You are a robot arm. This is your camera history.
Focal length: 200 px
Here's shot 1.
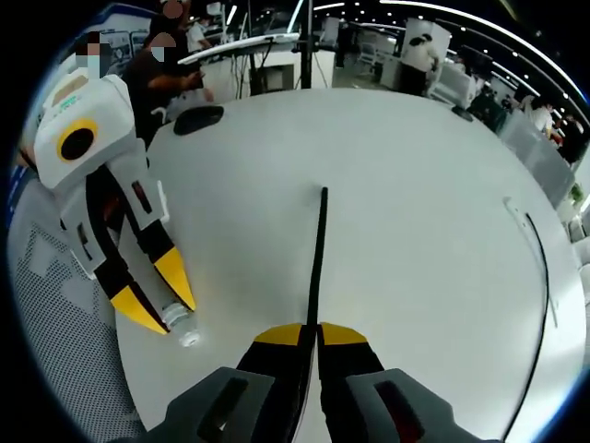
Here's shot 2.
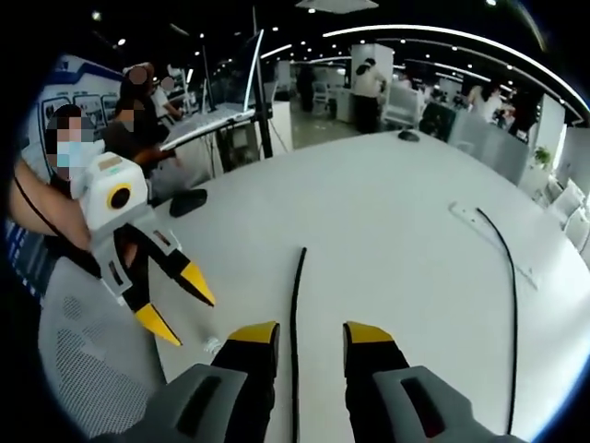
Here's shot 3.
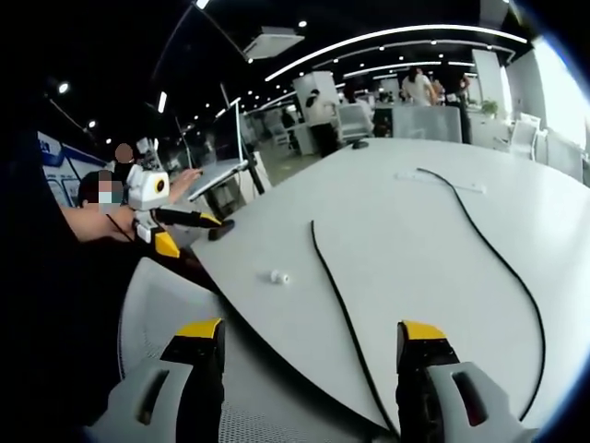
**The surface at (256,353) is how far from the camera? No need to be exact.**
24cm

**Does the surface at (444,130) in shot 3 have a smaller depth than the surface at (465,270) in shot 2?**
Nope

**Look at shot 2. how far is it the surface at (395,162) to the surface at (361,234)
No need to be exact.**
33cm

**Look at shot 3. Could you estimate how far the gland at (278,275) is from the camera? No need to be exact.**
35cm

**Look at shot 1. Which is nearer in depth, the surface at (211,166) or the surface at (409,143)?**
The surface at (211,166)

